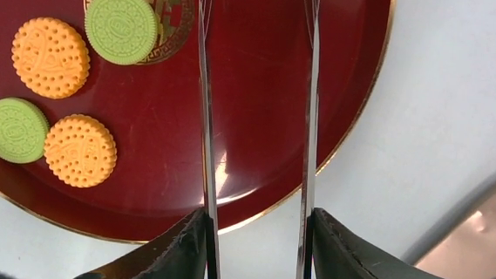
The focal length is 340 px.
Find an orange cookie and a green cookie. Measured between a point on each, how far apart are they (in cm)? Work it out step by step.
Orange cookie: at (50, 51), depth ≈ 21.0 cm
Green cookie: at (15, 125), depth ≈ 22.5 cm
Gap in the image plane ≈ 5.5 cm
Depth gap = 22.5 − 21.0 = 1.5 cm
Total distance = √(gap in the image plane² + depth gap²) = √(5.5² + 1.5²) = 5.7 cm
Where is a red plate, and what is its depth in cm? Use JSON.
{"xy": [146, 102], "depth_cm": 22.6}
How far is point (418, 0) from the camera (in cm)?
20.7
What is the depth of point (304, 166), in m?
0.221
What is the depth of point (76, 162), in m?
0.227
